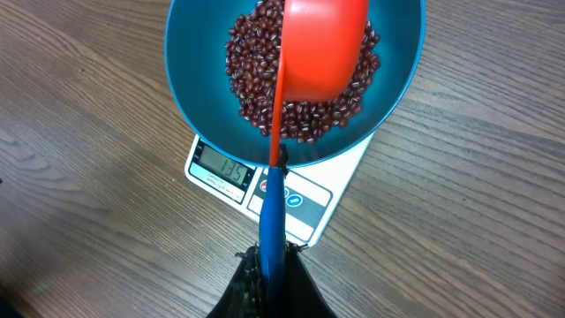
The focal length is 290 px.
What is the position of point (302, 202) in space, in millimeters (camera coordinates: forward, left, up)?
(258, -20, -40)

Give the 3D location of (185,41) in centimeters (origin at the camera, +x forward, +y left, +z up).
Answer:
(21.2, 7.0, 8.6)

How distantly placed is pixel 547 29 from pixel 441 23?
74mm

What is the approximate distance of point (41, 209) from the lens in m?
0.38

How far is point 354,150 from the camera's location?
242mm

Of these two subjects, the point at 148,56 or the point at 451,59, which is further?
the point at 148,56

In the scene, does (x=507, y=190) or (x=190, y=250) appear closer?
(x=507, y=190)

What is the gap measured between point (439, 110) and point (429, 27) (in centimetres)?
7.2

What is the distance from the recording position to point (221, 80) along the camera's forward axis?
0.23 m

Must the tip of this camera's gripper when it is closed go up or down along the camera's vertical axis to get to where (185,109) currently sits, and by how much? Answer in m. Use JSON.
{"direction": "up", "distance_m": 0.068}

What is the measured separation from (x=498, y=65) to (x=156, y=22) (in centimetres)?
33.9

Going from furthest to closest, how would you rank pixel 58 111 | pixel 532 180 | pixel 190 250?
pixel 58 111, pixel 190 250, pixel 532 180

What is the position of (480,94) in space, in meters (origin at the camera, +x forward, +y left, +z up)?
(0.233, -0.165, 0.052)

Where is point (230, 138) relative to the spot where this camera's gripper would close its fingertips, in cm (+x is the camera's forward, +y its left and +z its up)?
(10.9, 3.5, 4.9)

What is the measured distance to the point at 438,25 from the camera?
242mm

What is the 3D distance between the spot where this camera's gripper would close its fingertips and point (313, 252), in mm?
191

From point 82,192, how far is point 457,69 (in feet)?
1.41

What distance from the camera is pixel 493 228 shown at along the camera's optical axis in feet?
0.76

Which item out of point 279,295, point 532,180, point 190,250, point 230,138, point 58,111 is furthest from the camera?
point 58,111

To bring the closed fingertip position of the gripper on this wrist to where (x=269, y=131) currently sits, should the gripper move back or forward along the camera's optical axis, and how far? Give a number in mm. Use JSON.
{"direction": "forward", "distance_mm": 124}

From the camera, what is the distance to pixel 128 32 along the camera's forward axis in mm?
333

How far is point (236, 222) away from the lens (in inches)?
11.69

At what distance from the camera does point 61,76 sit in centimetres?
36.2

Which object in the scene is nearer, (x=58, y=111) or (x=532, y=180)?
(x=532, y=180)

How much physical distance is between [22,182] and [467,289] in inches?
20.92

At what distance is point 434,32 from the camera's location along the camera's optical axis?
0.24 metres

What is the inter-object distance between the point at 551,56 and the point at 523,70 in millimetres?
20
